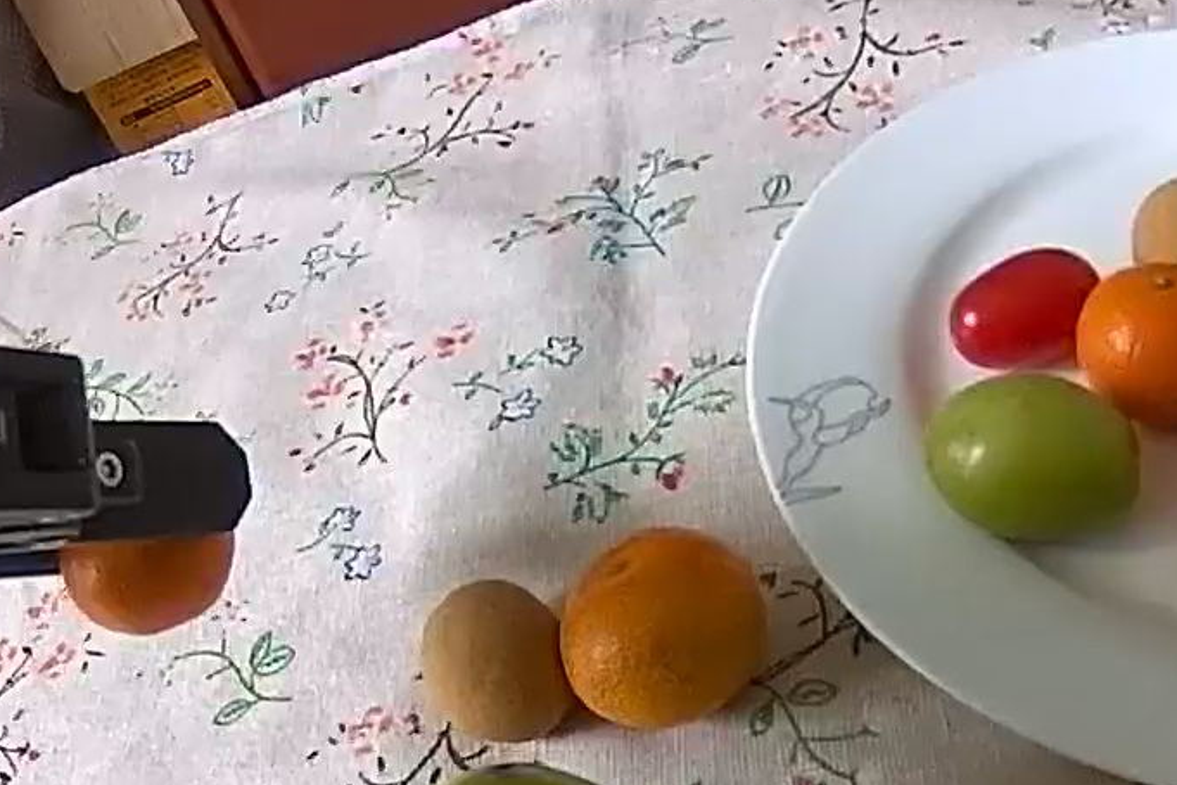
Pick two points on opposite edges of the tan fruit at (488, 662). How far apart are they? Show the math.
Actual size ≈ 2.4 cm
Edge pixels: (423, 675), (558, 650)
Size in the image = √((558 - 423)² + (675 - 650)²) = 137 px
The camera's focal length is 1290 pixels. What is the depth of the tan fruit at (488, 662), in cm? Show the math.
Depth = focal length × actual size / size in the image = 1290 × 2.4 / 137 = 22.6 cm
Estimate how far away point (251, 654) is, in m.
0.266
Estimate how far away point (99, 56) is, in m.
0.546
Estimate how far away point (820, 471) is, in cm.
22.3
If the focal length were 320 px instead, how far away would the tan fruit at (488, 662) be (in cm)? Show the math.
Depth = focal length × actual size / size in the image = 320 × 2.4 / 137 = 5.6 cm
